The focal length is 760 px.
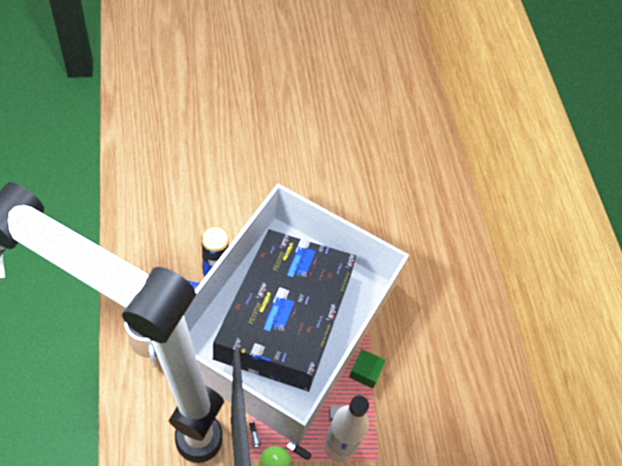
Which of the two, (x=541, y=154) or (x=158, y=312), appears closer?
(x=158, y=312)

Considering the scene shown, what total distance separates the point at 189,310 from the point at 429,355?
0.481 m

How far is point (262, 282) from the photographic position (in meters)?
1.457

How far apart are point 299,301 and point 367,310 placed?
17.8 centimetres

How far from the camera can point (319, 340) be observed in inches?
54.25

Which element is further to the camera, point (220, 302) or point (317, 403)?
point (220, 302)

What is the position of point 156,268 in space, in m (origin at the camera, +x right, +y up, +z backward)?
(-0.193, -0.045, -0.944)

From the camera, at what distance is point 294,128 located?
1.777 meters

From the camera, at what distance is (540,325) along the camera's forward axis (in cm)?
146.1

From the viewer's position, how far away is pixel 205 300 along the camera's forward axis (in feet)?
4.823

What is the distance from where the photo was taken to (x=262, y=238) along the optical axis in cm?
160.8

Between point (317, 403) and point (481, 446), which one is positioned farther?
point (481, 446)

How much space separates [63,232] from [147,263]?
1.791ft

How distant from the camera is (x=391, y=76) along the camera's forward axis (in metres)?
1.894

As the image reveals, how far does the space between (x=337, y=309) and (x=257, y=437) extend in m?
0.280

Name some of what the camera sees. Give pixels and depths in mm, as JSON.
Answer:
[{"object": "can", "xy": [213, 247], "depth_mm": 1434}, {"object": "plug", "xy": [299, 450], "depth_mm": 1375}, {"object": "bottle", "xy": [347, 430], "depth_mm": 1250}, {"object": "box", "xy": [285, 310], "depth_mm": 1417}]

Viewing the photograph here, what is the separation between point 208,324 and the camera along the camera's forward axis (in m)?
1.491

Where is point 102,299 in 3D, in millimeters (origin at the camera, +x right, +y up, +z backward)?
(-415, -132, -1500)
